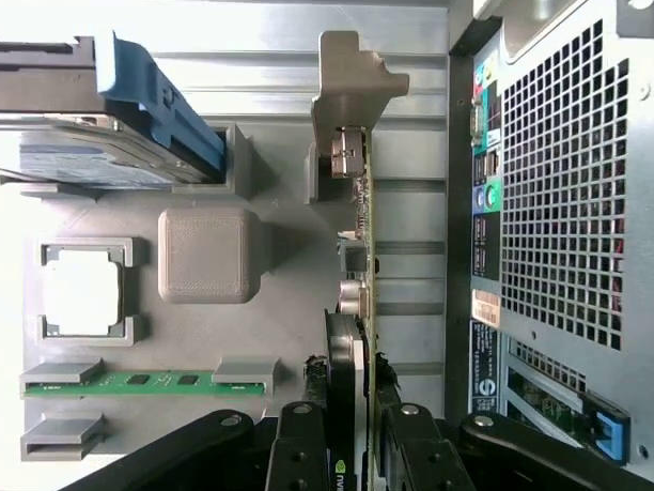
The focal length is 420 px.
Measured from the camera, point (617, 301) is 13.3 cm away.
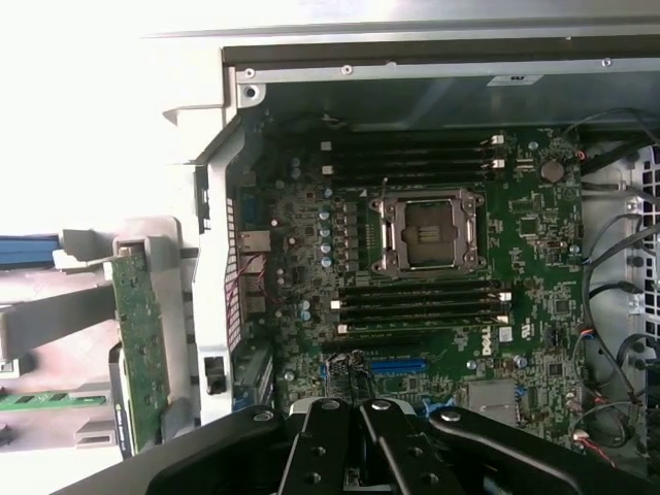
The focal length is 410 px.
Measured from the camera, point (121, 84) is 36.7 cm away.
